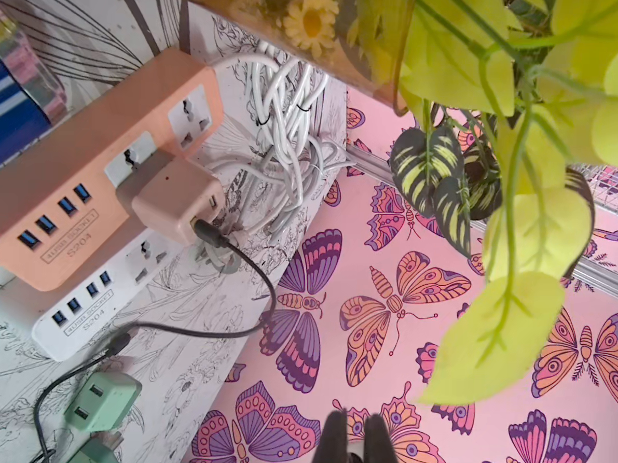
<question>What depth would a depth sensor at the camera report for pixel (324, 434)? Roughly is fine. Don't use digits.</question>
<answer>Three inches</answer>
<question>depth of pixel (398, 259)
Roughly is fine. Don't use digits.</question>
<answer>Thirty inches</answer>
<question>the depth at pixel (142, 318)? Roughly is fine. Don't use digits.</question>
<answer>Fourteen inches</answer>
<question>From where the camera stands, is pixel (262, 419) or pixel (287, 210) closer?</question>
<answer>Pixel (287, 210)</answer>
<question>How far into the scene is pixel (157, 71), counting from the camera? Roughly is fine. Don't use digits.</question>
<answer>Nine inches</answer>
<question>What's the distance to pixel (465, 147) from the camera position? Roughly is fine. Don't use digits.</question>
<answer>Ten inches</answer>
